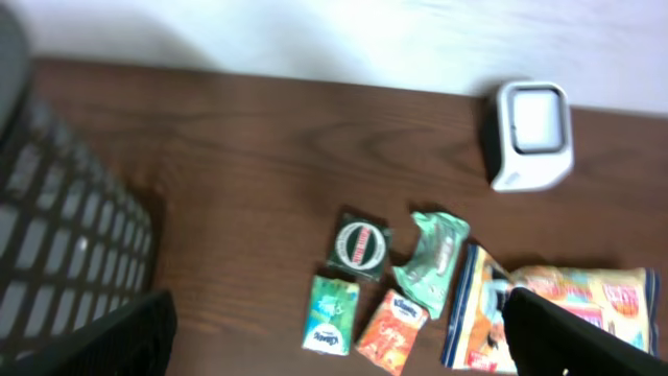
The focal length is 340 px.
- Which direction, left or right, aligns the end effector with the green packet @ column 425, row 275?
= right
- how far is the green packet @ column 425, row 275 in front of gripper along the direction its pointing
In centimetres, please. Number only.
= 21.8
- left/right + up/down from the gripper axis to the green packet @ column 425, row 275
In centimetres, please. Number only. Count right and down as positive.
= 9.6, 17.4
